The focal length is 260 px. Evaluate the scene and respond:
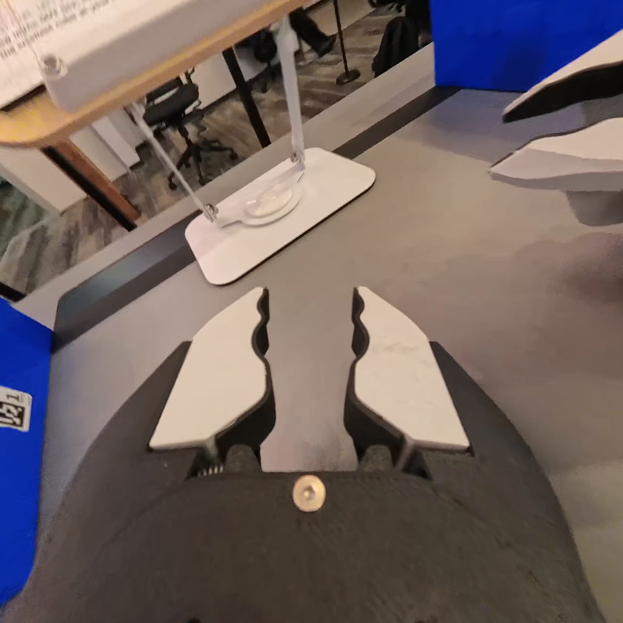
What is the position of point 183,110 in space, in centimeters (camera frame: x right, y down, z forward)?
(-96.0, -150.6, 196.1)

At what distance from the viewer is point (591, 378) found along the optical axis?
0.457ft

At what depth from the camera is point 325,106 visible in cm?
241.2

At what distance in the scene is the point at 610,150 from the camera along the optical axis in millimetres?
106

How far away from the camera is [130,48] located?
0.537 ft

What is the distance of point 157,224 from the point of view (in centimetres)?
41.1

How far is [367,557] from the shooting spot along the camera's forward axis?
4.1cm

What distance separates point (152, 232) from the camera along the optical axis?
0.400 m

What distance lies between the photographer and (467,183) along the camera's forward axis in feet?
0.820

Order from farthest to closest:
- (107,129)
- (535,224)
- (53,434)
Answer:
(107,129) > (53,434) > (535,224)

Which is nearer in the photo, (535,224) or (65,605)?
(65,605)

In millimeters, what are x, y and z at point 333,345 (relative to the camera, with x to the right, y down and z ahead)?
(16, 26, 198)

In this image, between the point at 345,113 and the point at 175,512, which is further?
the point at 345,113

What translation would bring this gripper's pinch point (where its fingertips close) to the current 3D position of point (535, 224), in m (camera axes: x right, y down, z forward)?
(0.173, -0.057, 0.059)

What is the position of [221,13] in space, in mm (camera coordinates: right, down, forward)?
(-61, -202, 177)

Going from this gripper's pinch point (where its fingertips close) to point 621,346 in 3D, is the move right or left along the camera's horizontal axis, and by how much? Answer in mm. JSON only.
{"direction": "right", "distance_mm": 169}

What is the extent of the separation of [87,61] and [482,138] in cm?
34.2

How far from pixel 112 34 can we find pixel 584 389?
334 mm

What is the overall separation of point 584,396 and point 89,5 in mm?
375

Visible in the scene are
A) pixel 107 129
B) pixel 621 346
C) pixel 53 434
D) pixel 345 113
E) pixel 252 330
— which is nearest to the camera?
pixel 252 330

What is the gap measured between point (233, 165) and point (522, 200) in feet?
8.398

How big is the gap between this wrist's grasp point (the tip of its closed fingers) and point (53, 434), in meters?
0.275

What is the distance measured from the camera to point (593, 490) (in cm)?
11.7

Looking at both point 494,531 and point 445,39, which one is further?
point 445,39

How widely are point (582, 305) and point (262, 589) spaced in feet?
0.710

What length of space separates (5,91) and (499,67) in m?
0.454

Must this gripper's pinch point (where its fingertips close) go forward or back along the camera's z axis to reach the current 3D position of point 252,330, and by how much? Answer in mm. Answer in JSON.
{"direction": "back", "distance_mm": 47}
